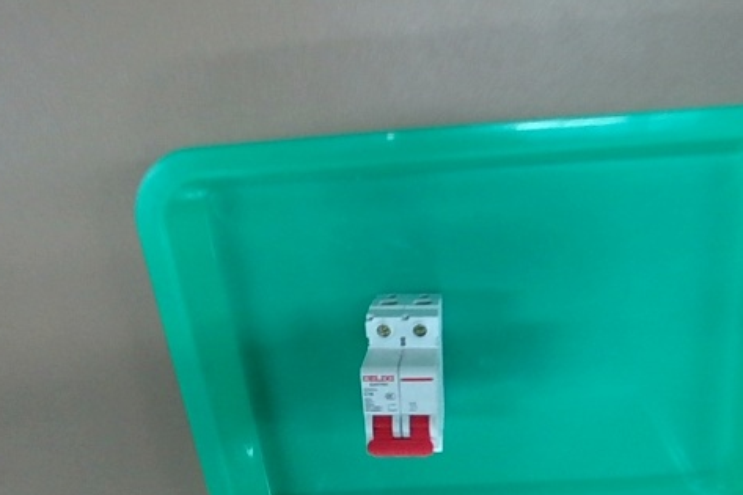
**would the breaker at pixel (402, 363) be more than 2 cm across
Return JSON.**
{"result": true}

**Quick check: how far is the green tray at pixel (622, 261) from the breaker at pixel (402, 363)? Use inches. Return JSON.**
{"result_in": 5.1}

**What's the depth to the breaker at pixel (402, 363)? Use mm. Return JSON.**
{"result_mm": 288}

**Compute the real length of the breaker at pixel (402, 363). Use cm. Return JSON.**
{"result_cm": 8.4}

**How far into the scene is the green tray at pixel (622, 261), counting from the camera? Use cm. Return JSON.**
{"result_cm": 32.5}

